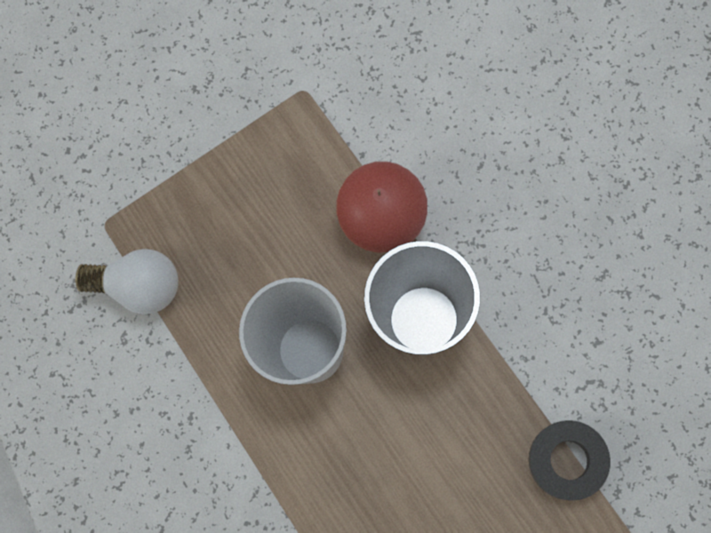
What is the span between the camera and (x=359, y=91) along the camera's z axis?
0.912 meters

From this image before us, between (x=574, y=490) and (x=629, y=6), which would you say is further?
(x=629, y=6)

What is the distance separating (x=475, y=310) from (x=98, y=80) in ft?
1.461

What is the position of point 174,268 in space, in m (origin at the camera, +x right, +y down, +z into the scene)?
(-0.159, 0.002, 0.854)

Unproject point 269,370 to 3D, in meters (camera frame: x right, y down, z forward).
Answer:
(-0.068, 0.083, 0.774)

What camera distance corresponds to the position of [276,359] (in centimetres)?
83.6

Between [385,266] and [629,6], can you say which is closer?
[385,266]

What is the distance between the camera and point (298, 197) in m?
0.891

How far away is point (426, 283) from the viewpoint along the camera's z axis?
846 mm

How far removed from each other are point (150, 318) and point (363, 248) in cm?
20.6

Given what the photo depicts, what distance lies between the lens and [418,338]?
33.37 inches

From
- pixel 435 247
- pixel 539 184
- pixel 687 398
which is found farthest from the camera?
pixel 539 184

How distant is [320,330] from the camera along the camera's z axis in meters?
0.857

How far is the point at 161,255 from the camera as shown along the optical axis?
0.849 meters

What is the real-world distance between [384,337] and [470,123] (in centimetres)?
25.1

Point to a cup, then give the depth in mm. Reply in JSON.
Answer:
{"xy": [421, 298], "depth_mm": 856}

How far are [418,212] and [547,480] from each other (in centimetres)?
24.5

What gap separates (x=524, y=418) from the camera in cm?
82.8
